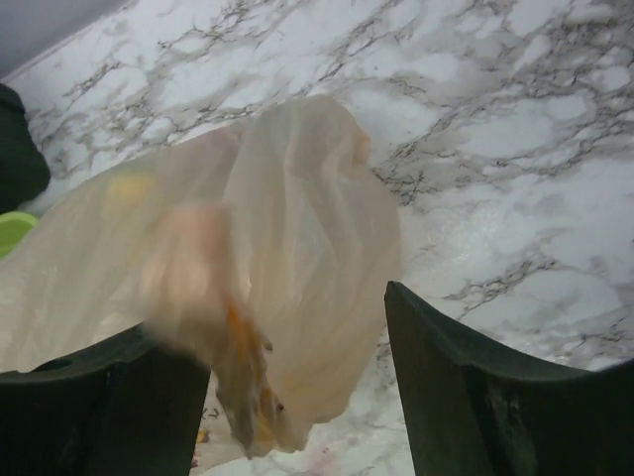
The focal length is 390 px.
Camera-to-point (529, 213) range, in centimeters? 35.0 centimeters
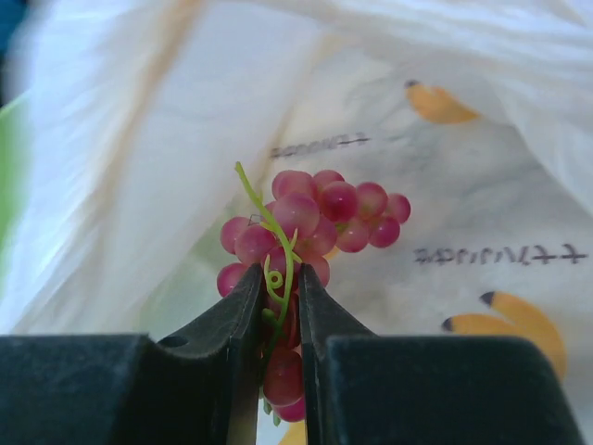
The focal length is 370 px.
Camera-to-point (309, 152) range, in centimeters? 27.2 centimeters
